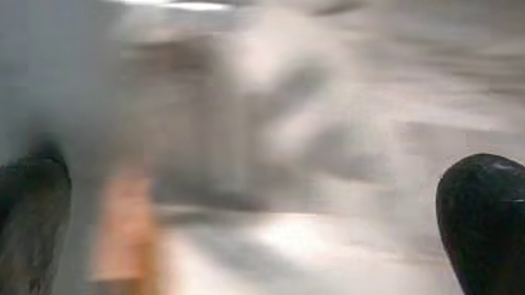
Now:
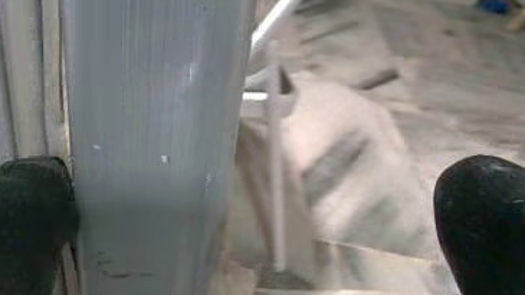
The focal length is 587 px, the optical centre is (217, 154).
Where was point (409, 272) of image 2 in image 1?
[360, 197]
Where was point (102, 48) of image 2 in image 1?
out of view
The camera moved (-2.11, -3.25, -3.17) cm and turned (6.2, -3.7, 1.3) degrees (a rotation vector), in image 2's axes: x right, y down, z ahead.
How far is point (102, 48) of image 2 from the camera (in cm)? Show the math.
Match in image 1: out of view, so can't triangulate
Depth ~ 8.3 cm
